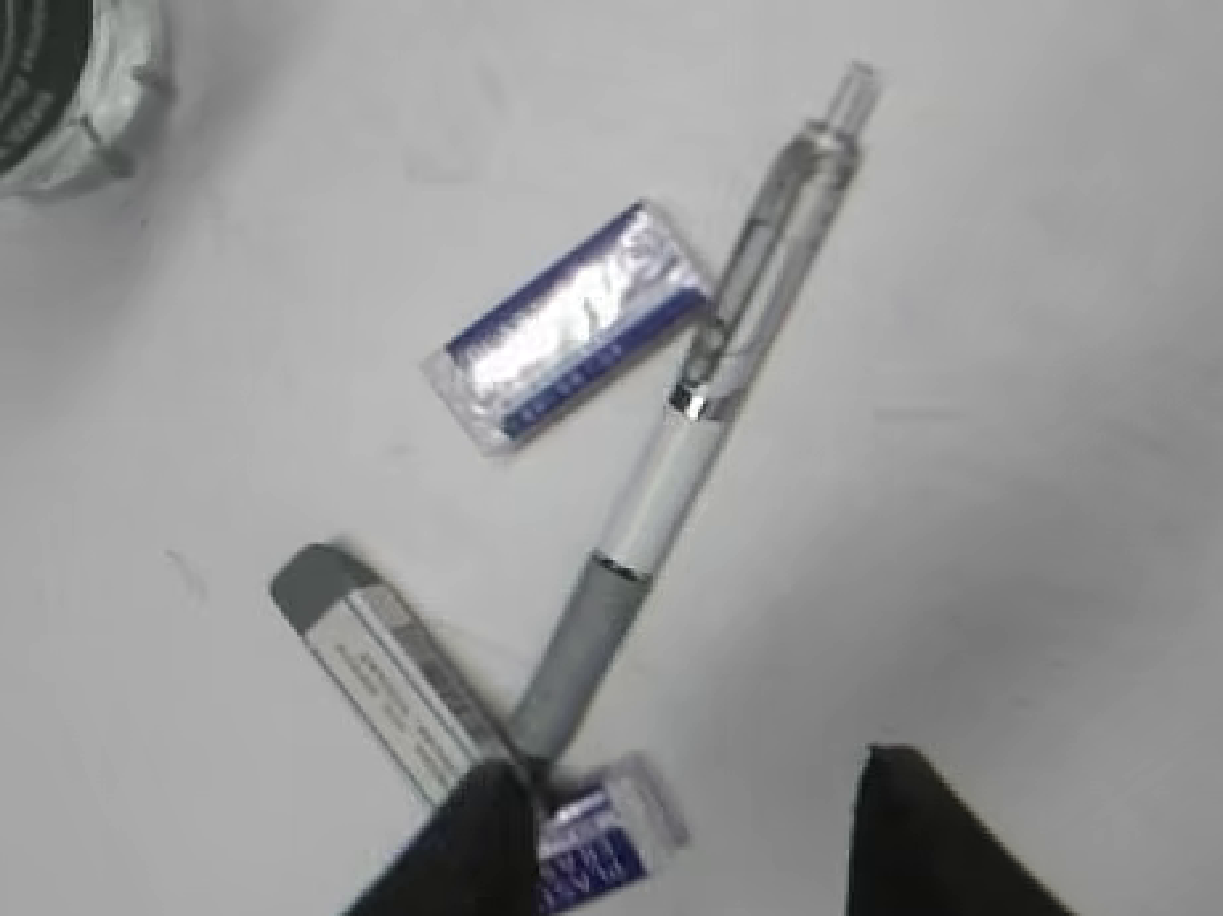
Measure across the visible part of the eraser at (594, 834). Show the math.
Actual size ≈ 2.0 cm
Opposite edges: (573, 792), (621, 887)
Size in pixels = √((621 - 573)² + (887 - 792)²) = 106 px
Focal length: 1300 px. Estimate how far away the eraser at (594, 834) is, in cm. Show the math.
Depth = focal length × actual size / size in pixels = 1300 × 2.0 / 106 = 24.5 cm
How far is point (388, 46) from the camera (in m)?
0.218
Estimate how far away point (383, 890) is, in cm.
9.3
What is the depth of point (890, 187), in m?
0.217
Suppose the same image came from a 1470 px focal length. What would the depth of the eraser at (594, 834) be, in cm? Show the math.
Depth = focal length × actual size / size in pixels = 1470 × 2.0 / 106 = 27.7 cm
